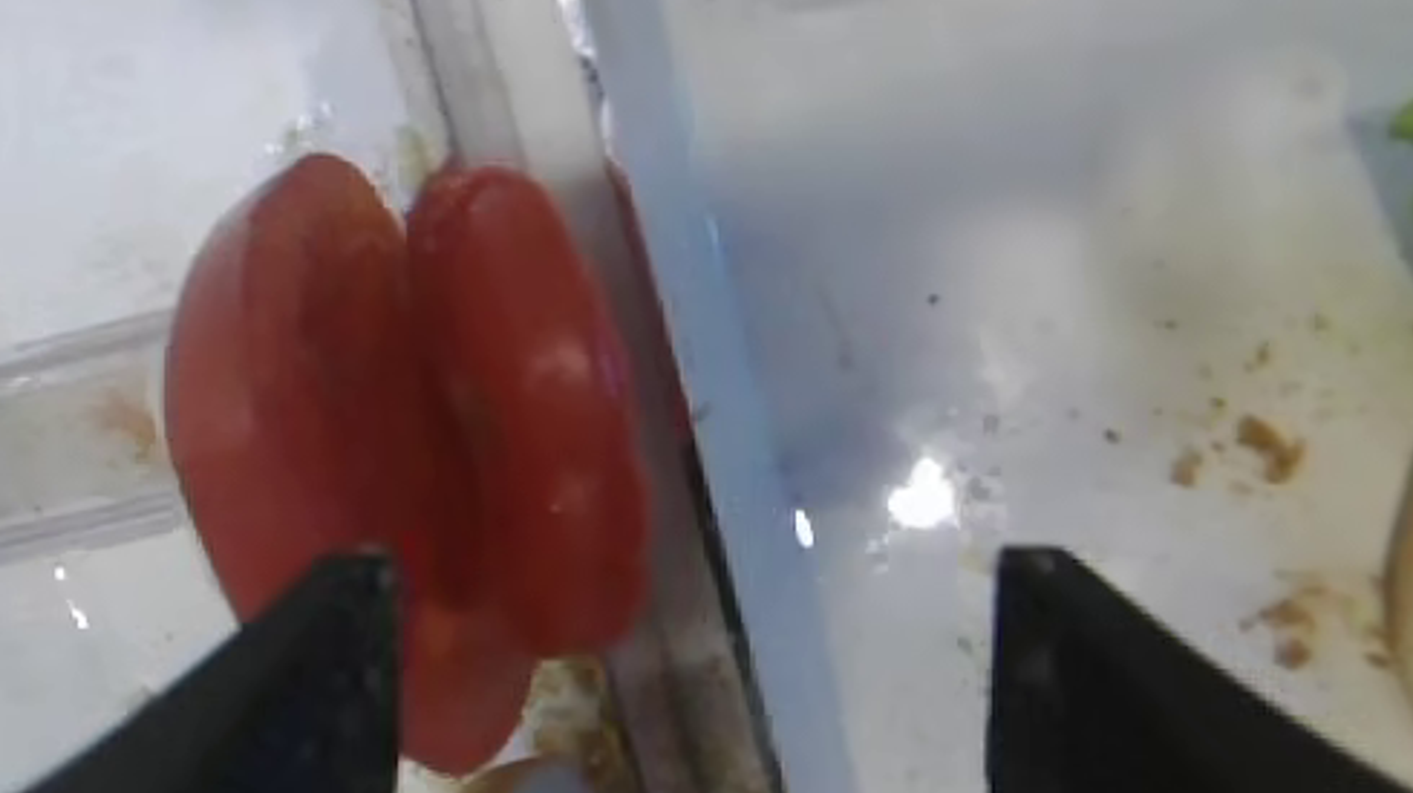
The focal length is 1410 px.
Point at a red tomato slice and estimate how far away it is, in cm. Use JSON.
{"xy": [517, 327], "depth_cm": 16.0}
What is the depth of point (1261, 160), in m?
0.212
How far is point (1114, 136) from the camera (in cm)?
21.4
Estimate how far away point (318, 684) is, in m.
0.099
